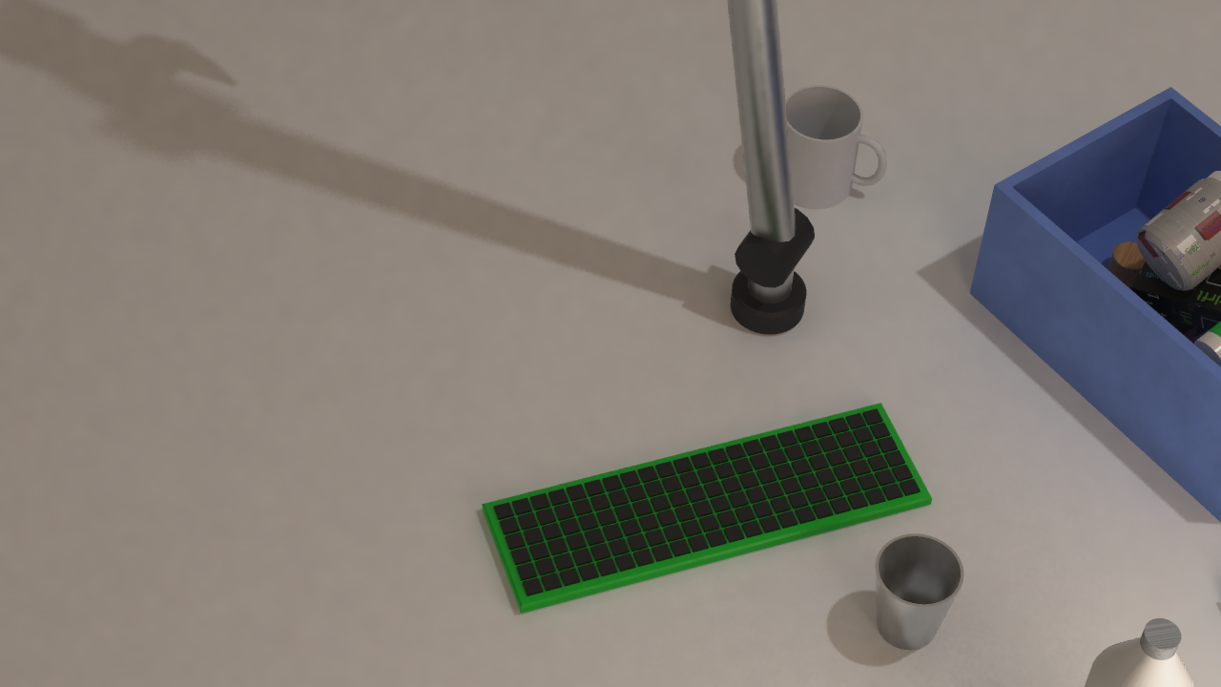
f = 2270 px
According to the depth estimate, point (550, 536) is two hundred twenty-three centimetres from the camera.
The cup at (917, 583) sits two hundred twenty centimetres from the camera.
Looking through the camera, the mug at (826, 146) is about two hundred forty-eight centimetres away.
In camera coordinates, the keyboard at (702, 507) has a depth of two hundred twenty-six centimetres.
